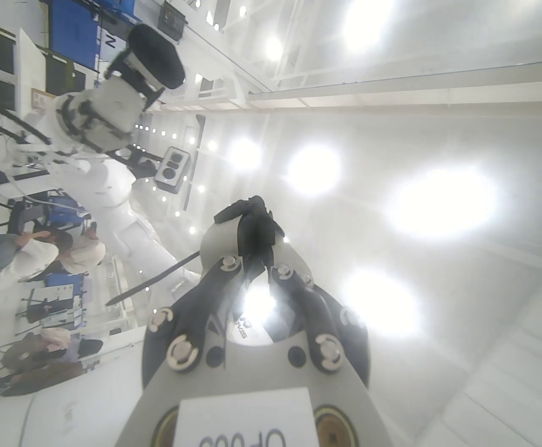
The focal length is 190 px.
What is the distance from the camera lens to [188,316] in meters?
0.073

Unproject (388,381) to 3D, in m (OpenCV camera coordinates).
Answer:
(1.443, 1.801, 2.129)

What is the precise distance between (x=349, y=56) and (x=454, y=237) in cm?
263.4

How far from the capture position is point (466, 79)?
1.401m

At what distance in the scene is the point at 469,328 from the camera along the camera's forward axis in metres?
1.699

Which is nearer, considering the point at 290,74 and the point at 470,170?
the point at 470,170

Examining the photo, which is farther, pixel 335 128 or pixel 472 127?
pixel 335 128

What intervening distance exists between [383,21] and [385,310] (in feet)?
11.392

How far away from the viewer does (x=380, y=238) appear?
7.449 feet

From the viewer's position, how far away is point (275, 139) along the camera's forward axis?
3.465 m

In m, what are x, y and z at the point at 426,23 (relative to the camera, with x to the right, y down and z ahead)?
(1.852, -2.226, 2.110)

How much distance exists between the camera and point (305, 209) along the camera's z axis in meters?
3.065

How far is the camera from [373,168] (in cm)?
233.8

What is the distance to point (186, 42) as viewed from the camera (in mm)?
2448

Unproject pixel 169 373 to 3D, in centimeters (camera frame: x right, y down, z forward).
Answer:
(-2.9, 4.9, 6.1)

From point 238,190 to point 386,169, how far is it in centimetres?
286.1

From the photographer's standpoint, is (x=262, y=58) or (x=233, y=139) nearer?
(x=262, y=58)

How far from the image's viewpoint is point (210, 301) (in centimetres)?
8.0

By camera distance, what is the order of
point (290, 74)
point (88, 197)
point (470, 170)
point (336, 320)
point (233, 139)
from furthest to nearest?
point (233, 139)
point (290, 74)
point (470, 170)
point (88, 197)
point (336, 320)

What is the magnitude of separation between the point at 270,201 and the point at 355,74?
2.168 metres

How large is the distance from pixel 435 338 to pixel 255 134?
3.903 m

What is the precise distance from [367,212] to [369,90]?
4.289 ft

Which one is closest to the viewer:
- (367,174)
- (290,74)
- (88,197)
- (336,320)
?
(336,320)
